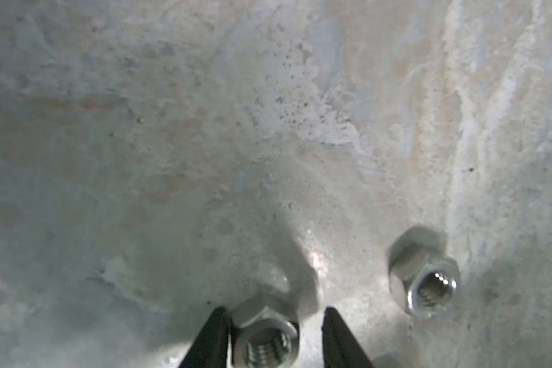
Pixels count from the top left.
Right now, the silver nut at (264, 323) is 0.5 centimeters from the gripper tips.
